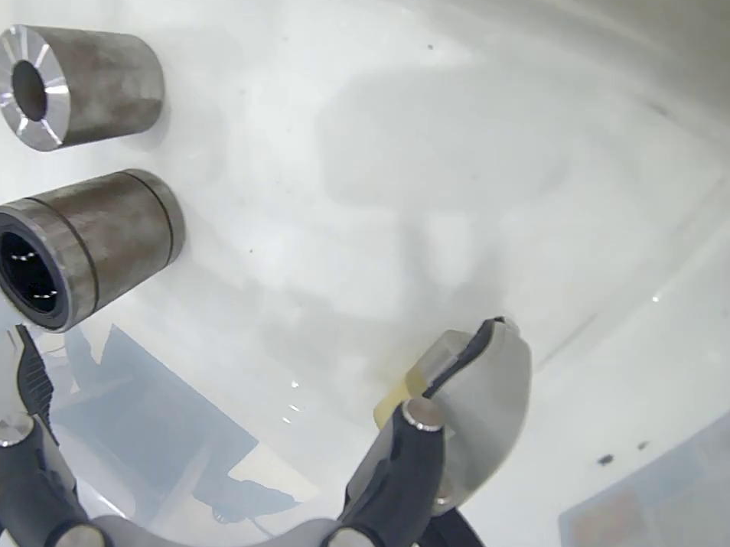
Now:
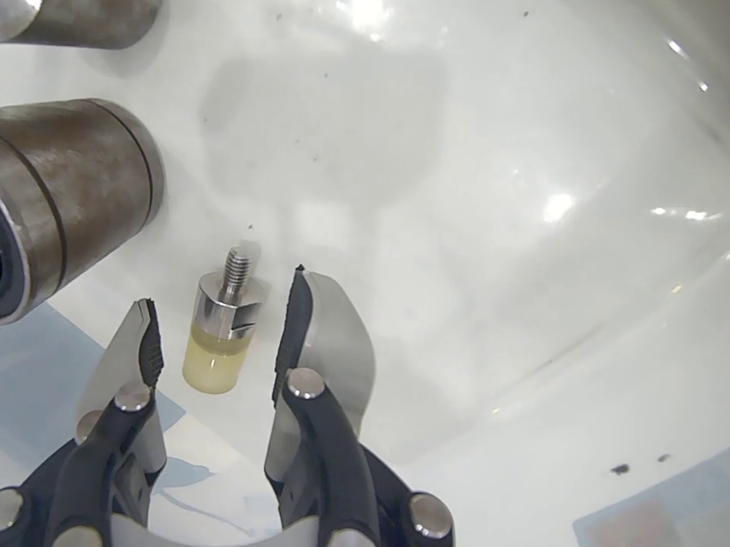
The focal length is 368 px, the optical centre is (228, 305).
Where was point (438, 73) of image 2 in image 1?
[368, 110]
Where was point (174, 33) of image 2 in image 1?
[174, 115]
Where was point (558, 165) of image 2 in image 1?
[496, 168]
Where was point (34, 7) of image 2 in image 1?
[64, 128]
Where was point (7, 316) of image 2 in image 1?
[61, 326]
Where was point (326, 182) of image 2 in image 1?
[300, 209]
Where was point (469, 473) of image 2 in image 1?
[496, 481]
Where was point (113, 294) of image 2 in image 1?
[160, 315]
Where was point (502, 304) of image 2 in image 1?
[479, 302]
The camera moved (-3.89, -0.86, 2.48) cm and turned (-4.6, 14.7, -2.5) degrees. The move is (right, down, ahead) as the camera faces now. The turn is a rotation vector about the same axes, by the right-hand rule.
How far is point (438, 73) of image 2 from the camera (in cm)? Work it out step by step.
Match in image 1: (368, 110)
Lens distortion: too large to triangulate
Depth ≈ 9.5 cm
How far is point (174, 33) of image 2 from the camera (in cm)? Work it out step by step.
Match in image 1: (174, 115)
Lens distortion: too large to triangulate
Depth ≈ 11.0 cm
